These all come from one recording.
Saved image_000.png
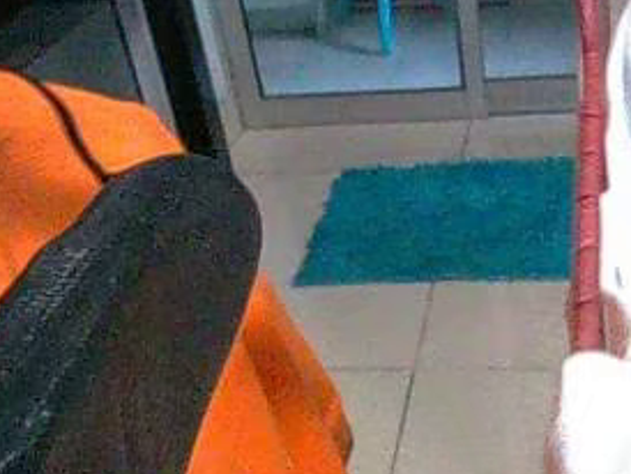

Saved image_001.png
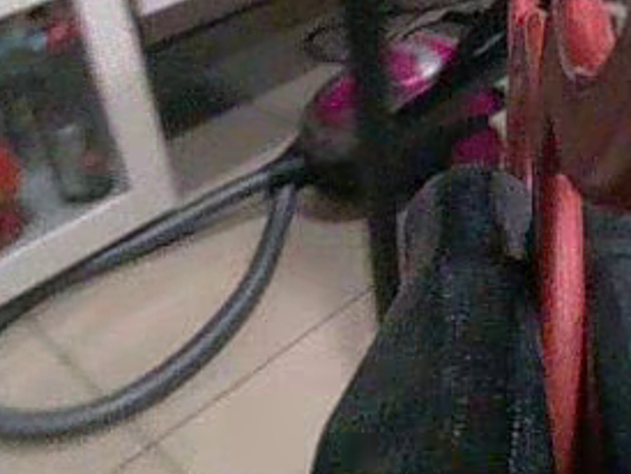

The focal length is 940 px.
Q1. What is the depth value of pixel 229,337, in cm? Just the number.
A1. 116.3

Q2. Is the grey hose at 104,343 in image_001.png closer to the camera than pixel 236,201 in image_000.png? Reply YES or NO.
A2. NO.

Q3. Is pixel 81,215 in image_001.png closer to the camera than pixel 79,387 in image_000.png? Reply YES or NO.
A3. NO.

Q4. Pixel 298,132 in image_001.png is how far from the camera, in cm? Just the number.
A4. 136.6

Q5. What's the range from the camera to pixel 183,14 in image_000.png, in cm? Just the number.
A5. 137.1

